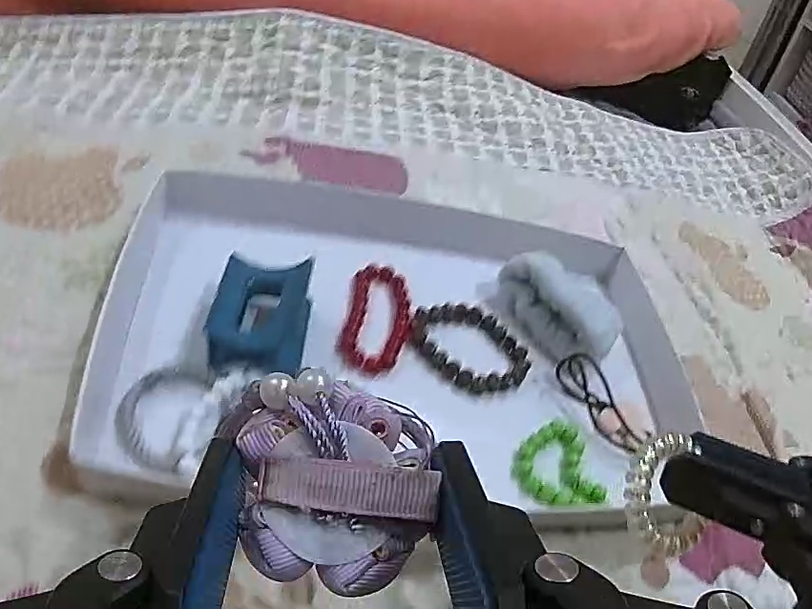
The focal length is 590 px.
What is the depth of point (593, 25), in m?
0.615
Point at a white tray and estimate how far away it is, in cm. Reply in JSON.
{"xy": [196, 221], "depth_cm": 37.8}
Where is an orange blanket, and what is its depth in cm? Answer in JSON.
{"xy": [593, 15], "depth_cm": 61.3}
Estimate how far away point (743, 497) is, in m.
0.147
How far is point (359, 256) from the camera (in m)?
0.384
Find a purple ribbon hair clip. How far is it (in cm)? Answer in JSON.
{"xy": [339, 489], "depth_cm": 11.0}
